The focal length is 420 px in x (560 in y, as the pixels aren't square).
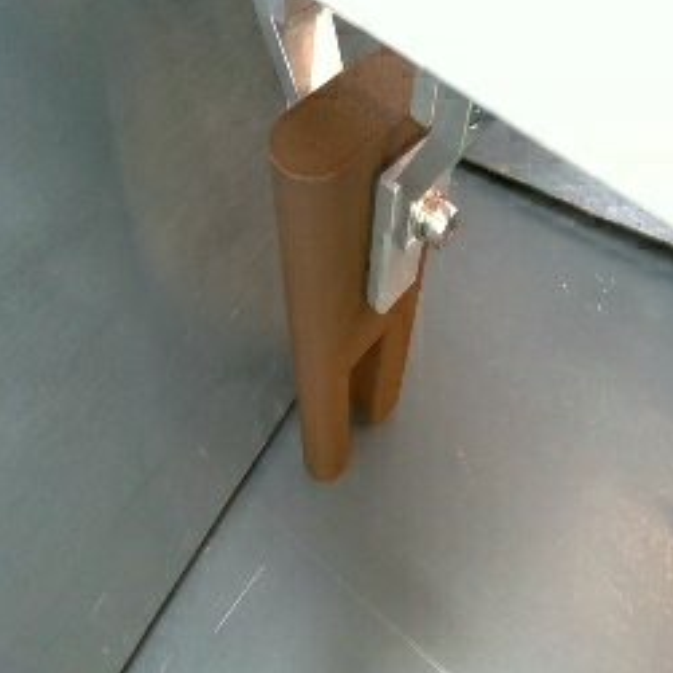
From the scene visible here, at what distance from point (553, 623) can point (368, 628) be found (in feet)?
0.273

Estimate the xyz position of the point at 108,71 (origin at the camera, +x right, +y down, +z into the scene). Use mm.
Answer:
(-104, -91, 188)

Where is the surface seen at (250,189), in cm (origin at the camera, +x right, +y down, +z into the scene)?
(-4.7, -6.0, 22.8)

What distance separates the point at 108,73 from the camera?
188 millimetres

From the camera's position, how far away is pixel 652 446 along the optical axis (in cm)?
22.5

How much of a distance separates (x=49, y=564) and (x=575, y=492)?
24.3cm

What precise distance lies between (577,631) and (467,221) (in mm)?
206

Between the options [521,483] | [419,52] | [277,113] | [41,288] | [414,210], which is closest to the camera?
[419,52]

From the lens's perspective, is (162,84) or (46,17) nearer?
(46,17)

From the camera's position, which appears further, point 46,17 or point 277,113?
point 277,113

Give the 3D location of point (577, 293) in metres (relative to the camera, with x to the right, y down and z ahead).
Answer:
(0.158, -0.021, 0.276)

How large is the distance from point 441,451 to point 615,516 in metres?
0.087

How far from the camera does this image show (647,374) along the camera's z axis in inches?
9.69

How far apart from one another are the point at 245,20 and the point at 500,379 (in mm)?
211

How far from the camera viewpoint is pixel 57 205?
0.173 m

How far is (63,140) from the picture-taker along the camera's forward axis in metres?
0.176

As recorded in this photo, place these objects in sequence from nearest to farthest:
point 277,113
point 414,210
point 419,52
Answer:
point 419,52, point 414,210, point 277,113

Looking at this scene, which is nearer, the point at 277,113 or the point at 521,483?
the point at 521,483

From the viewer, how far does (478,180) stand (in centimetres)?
33.3

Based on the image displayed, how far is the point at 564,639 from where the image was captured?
18.5cm

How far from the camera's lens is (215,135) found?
8.56 inches

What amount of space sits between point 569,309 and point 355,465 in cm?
16.0

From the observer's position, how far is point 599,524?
0.682ft
